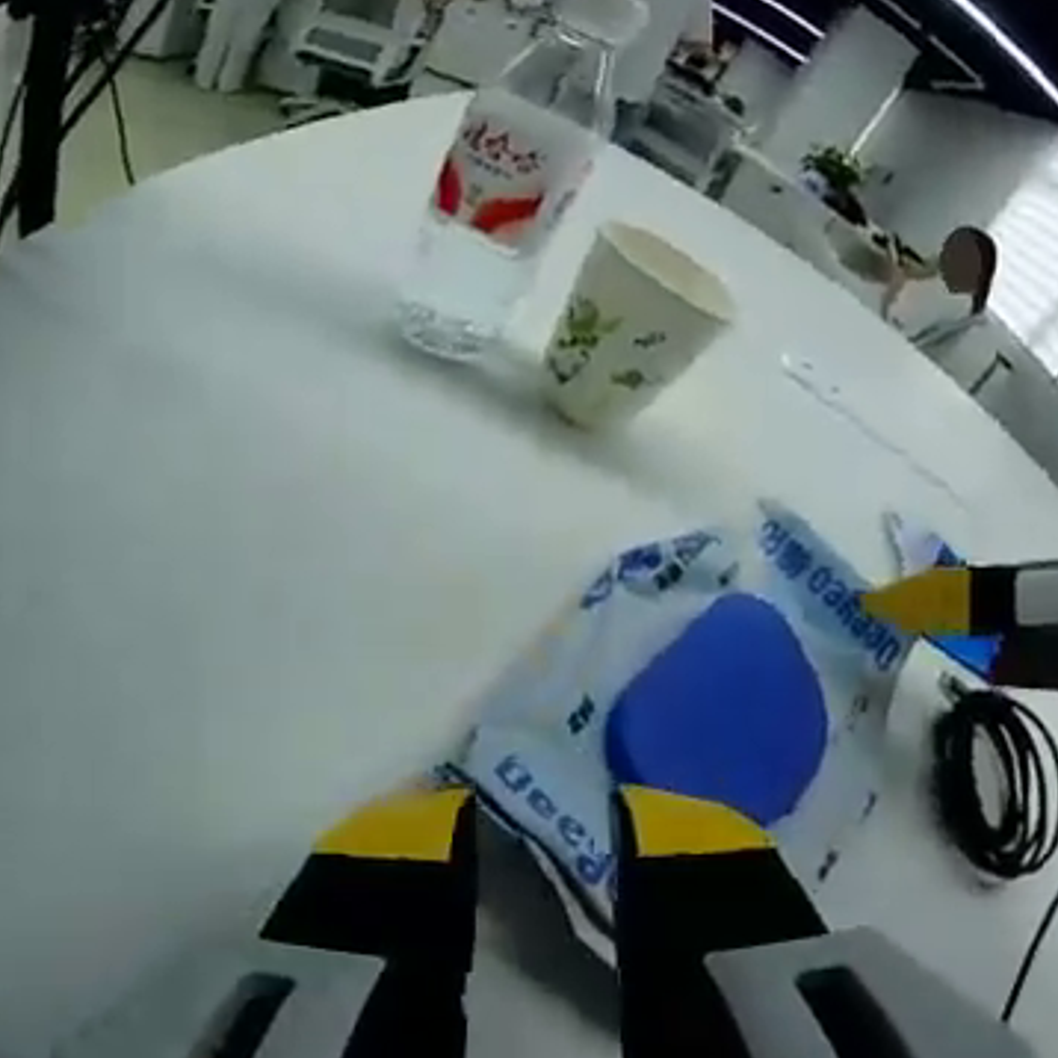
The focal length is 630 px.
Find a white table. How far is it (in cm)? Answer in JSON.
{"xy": [81, 554], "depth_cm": 14.4}
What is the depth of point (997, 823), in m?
0.243
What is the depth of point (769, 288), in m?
0.664
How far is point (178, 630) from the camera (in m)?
0.147
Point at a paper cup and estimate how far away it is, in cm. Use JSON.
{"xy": [630, 323], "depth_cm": 24.6}
